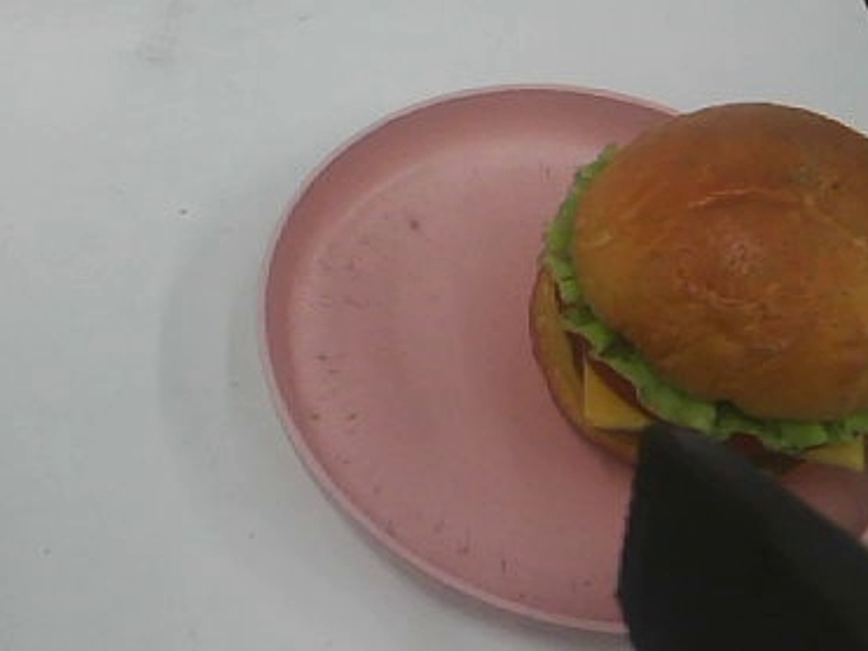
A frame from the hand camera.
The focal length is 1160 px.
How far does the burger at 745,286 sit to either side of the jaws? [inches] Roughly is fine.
right by 5

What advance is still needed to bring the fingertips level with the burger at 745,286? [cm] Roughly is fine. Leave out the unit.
18

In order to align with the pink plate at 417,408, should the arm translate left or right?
right

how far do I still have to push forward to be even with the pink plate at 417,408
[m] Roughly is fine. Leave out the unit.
0.24

